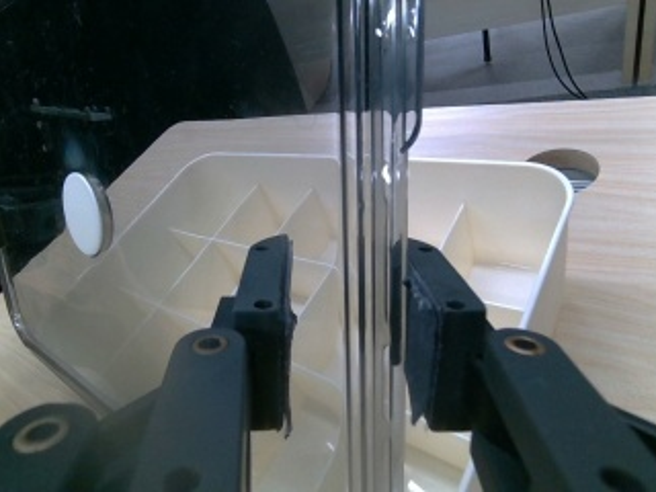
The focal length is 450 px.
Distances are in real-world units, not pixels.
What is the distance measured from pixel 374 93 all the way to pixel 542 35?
1961 millimetres

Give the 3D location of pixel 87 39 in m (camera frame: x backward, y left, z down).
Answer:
(-0.189, 0.106, -0.091)

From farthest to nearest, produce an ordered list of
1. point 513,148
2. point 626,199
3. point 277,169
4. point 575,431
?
point 513,148, point 626,199, point 277,169, point 575,431

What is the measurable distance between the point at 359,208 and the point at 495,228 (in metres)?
0.201

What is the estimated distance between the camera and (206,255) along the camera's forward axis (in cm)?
18.0

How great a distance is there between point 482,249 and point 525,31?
1836 mm

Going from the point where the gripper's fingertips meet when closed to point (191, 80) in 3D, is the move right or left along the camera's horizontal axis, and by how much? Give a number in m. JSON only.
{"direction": "left", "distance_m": 0.052}

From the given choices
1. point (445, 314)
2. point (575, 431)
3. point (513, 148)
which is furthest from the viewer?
point (513, 148)

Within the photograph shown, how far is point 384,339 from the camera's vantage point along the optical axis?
3.43 inches

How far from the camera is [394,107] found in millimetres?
76

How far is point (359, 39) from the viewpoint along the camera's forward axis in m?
0.071

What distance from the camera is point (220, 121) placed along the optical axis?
159mm

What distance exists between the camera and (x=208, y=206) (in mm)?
174

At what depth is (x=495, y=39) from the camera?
1.825m

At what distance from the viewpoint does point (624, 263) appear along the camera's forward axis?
0.252m

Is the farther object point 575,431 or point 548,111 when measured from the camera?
point 548,111

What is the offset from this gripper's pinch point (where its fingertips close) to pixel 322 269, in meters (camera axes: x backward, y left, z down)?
(-0.018, 0.003, -0.002)

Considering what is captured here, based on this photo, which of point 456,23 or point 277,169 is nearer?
point 277,169

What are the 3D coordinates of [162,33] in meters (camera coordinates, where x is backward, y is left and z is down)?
(-0.163, 0.062, -0.080)

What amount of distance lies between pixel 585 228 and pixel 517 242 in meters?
0.052

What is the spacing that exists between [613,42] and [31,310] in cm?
179.4

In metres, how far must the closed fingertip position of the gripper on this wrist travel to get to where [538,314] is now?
0.122

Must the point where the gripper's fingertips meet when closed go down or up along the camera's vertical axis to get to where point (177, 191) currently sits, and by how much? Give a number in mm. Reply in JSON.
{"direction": "up", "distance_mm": 31}

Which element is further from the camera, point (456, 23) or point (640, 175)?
point (456, 23)

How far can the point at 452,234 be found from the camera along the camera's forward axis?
0.821ft

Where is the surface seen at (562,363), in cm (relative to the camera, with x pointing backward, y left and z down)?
(-6.7, -3.4, 1.7)

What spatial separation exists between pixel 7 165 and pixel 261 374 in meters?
0.269
